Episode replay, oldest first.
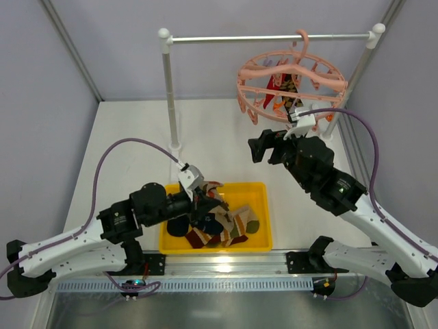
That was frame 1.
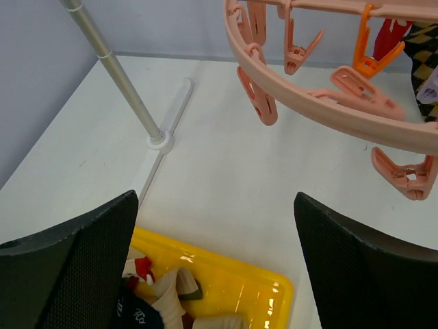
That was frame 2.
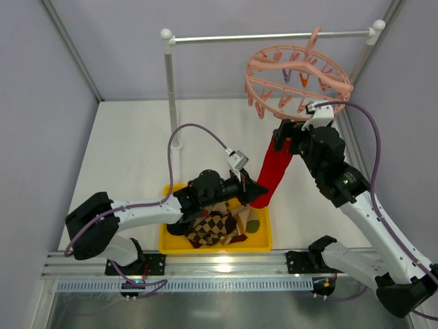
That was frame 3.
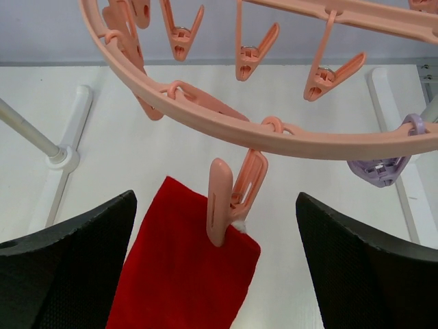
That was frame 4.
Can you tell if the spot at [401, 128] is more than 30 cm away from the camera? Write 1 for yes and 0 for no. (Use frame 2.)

0

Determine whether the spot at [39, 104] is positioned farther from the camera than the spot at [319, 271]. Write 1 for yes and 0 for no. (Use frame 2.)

1

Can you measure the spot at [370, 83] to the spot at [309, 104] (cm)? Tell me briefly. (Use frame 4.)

Estimated: 12.7 cm.

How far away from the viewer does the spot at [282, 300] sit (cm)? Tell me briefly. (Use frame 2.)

Roughly 35.7 cm from the viewpoint.

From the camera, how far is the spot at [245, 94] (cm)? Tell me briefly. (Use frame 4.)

The camera is 57.6 cm from the spot at [245, 94].

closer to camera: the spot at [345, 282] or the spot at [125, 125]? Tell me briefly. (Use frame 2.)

The spot at [345, 282], I think.

